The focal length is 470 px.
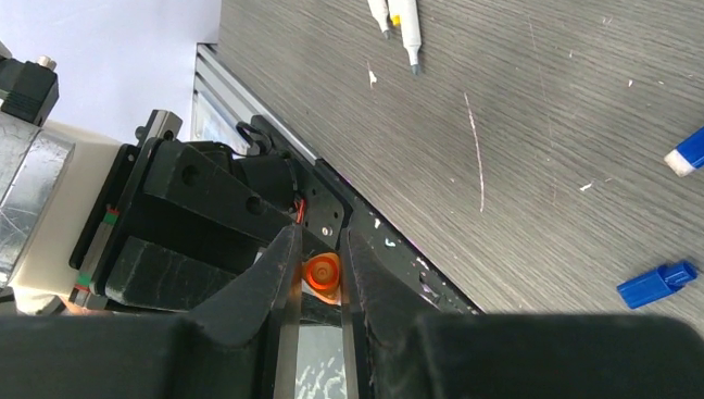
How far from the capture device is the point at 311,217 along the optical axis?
0.475 metres

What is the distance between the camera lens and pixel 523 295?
0.303m

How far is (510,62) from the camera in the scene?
0.930 ft

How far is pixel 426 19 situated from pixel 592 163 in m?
0.151

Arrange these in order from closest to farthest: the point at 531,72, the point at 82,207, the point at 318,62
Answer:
the point at 82,207 < the point at 531,72 < the point at 318,62

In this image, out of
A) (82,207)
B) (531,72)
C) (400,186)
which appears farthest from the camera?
(400,186)

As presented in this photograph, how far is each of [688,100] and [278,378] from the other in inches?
8.94

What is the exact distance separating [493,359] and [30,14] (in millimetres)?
668

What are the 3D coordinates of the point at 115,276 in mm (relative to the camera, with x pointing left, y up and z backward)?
(81, -26, -158)

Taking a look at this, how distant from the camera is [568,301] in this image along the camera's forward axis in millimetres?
280

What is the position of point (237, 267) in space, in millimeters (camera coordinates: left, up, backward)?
(49, -29, -198)

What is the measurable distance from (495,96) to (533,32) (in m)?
0.043

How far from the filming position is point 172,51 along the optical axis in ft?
2.136

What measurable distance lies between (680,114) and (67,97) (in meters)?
0.664

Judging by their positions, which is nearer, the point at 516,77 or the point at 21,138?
the point at 21,138

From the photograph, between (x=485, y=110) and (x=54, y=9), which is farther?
(x=54, y=9)

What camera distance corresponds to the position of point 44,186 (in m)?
0.119

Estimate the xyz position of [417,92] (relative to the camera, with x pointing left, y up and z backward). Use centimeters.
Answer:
(-4.8, 7.9, -34.8)

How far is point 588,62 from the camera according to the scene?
248 mm

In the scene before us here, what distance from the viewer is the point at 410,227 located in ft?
1.237

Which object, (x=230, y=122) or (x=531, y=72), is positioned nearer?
(x=531, y=72)

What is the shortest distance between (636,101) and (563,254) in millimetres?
93

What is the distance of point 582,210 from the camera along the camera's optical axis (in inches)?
10.38
